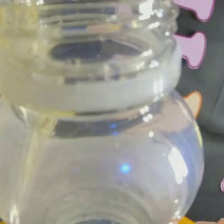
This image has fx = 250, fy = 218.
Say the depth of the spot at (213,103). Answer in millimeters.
857 mm.
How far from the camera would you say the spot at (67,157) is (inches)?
2.5 in.
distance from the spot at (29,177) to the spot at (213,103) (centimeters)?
88.3 cm.
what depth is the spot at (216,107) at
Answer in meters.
0.864 m.
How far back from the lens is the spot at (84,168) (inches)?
2.5 in.
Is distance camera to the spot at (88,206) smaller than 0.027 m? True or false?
False.
